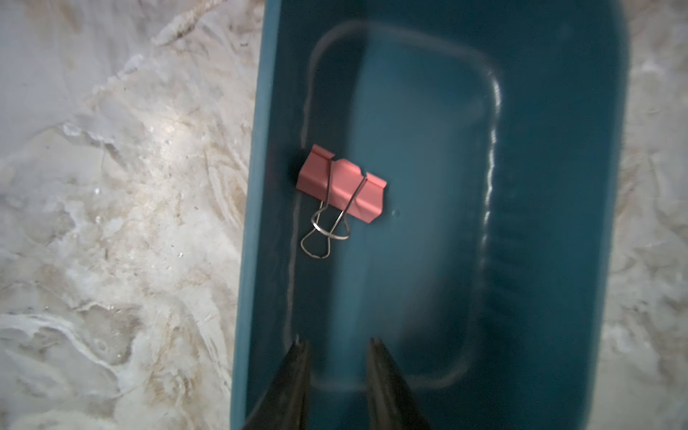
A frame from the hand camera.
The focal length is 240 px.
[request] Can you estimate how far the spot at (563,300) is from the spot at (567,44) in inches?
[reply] 4.9in.
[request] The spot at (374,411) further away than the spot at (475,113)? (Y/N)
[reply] N.
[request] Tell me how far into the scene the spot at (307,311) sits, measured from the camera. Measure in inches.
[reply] 6.1in.
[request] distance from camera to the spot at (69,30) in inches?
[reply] 5.2in.
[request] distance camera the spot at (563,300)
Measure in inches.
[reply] 5.0in.
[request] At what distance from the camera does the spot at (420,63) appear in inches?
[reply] 6.3in.
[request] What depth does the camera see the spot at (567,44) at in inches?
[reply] 5.0in.
